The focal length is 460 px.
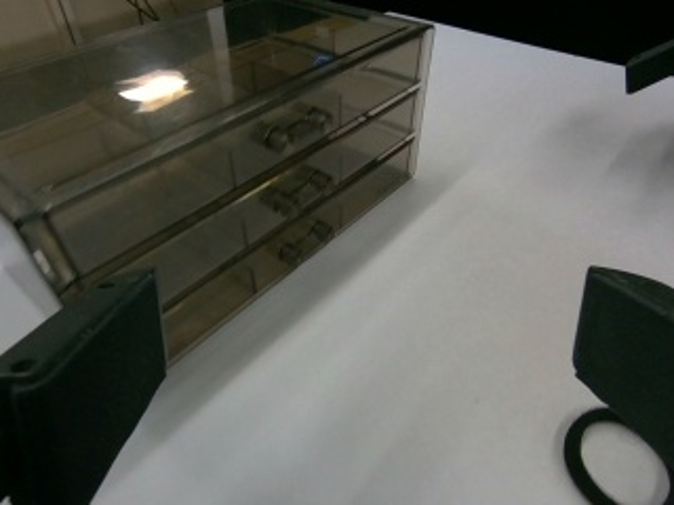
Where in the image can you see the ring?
[609,463]

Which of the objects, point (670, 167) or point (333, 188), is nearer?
point (333, 188)

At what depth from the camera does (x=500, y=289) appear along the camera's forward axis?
10.03 inches

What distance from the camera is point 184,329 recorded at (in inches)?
8.35

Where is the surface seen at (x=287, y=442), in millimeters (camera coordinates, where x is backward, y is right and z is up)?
(-189, -21, -79)

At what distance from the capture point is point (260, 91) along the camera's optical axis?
0.651 feet

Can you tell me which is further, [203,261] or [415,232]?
[415,232]

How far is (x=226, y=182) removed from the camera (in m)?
0.194

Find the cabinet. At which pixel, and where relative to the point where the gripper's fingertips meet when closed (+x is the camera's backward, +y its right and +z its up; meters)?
[188,158], offset (-0.062, -0.065, 0.044)

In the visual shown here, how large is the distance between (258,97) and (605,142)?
1.030ft

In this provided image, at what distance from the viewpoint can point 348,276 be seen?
0.857ft

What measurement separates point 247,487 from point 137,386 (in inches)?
4.66

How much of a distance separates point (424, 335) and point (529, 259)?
0.090m

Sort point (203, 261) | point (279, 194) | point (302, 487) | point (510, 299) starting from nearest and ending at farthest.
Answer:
point (302, 487) < point (203, 261) < point (279, 194) < point (510, 299)

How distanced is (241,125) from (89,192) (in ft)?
0.218

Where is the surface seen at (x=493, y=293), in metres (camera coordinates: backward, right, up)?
(-0.252, 0.086, -0.023)

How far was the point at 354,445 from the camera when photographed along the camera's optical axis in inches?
7.43

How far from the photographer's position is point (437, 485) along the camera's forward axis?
0.177 meters

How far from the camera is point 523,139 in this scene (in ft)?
1.241
